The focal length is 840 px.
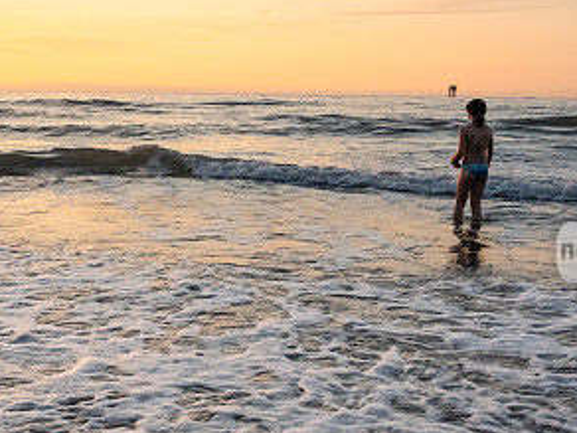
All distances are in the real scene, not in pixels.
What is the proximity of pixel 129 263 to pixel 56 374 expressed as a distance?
451 centimetres

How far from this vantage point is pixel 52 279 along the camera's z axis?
9.45 m

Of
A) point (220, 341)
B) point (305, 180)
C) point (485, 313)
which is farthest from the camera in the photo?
point (305, 180)

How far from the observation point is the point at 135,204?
55.4 feet

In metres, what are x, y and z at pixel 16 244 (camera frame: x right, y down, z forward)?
(-3.95, 0.41, 11.82)

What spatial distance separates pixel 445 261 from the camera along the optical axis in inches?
466

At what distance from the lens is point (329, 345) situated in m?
7.37

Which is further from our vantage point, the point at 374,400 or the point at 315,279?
the point at 315,279

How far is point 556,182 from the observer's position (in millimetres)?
22391

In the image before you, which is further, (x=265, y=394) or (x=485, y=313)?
(x=485, y=313)

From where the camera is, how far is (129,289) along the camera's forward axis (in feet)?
29.9

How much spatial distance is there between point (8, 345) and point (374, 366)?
120 inches

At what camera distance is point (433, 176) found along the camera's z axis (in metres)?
22.4

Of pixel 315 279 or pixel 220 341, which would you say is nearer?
pixel 220 341

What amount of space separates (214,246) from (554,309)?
502 cm

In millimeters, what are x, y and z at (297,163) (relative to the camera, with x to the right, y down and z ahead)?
(209, -1647, 26651)

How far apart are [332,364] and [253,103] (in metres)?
62.7

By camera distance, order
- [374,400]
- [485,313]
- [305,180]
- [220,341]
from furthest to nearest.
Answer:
[305,180]
[485,313]
[220,341]
[374,400]

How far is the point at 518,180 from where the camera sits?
2296cm

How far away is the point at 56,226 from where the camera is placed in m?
13.7

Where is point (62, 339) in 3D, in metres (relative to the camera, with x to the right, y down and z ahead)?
(-1.97, 1.07, 7.08)

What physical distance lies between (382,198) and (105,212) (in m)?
7.16

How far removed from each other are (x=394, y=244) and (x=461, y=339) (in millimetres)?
5620
